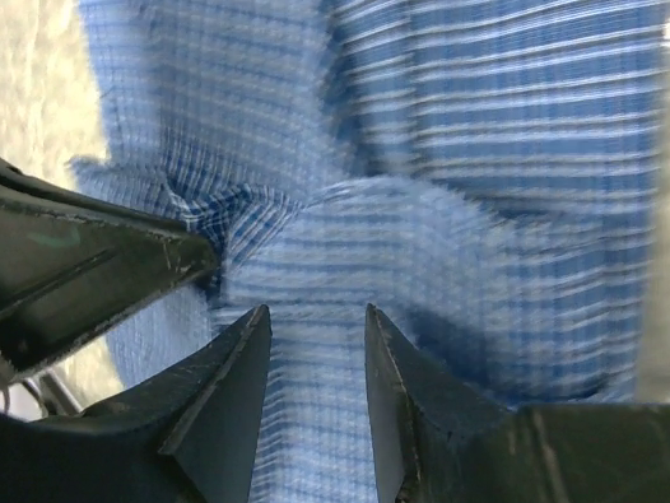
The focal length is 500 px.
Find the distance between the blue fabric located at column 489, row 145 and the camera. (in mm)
138 mm
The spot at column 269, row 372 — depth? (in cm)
18.7 cm
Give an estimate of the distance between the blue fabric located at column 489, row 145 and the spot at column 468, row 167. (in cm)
0.8 cm
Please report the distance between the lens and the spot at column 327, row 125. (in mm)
160 mm
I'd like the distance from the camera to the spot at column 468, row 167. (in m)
0.141 m
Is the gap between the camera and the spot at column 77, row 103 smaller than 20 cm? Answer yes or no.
No
